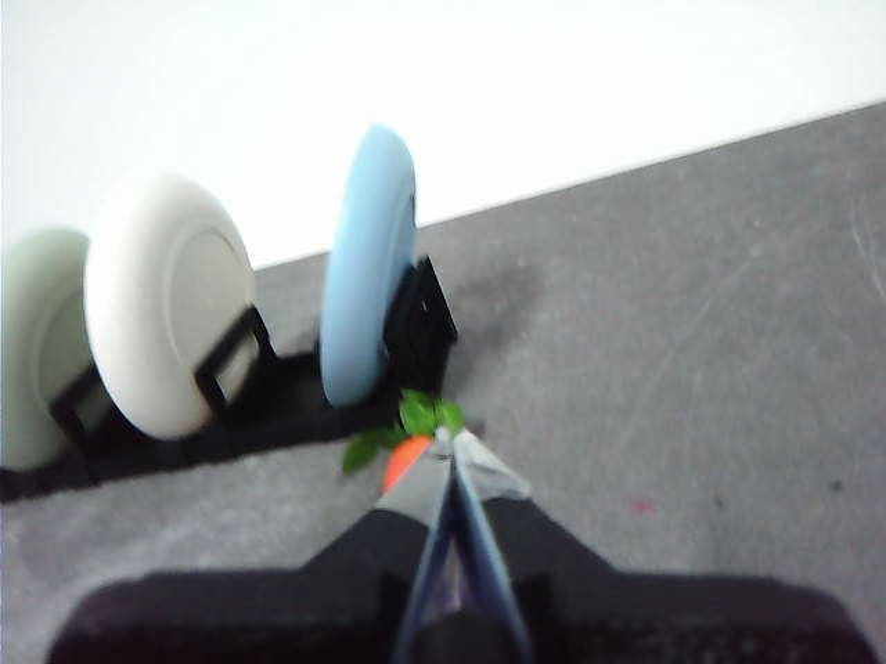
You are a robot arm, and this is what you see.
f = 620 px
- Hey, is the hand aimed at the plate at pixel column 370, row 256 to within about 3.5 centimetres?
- Nope
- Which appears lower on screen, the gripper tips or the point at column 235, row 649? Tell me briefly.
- In the image, the point at column 235, row 649 appears lower than the gripper tips.
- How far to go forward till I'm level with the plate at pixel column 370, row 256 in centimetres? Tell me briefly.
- About 23.9 centimetres.
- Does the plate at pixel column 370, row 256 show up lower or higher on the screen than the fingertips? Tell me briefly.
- The plate at pixel column 370, row 256 is higher in the photo.
